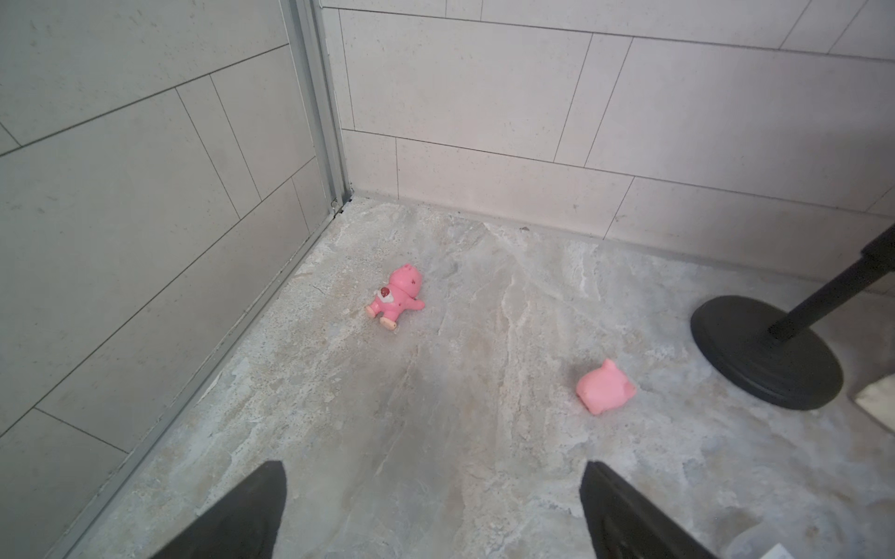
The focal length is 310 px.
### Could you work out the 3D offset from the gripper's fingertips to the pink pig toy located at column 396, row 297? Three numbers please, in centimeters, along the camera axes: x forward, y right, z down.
(20.9, -3.8, -4.6)

